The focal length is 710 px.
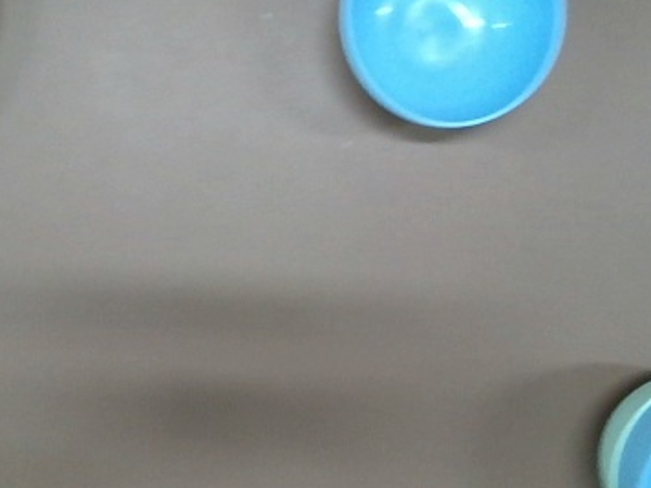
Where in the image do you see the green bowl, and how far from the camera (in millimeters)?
[611, 452], 496 millimeters

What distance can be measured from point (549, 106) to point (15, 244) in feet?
1.227

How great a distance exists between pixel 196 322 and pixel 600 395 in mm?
292

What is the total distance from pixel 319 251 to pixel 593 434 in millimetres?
240

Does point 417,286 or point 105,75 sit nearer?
point 105,75

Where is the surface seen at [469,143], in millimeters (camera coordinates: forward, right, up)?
(495, 96, 68)

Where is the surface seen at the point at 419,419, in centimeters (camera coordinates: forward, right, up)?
(51.0, 6.5, -12.4)

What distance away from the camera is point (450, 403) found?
0.512 metres

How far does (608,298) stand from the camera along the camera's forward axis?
0.521m

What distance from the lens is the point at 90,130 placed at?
1.505 feet

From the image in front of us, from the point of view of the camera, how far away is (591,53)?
50.0cm

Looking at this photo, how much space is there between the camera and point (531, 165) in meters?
0.502

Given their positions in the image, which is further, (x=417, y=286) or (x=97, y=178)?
(x=417, y=286)

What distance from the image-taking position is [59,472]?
0.475 metres

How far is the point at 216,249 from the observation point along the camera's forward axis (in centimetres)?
47.8

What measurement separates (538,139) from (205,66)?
23.1 centimetres

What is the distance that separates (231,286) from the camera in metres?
0.481
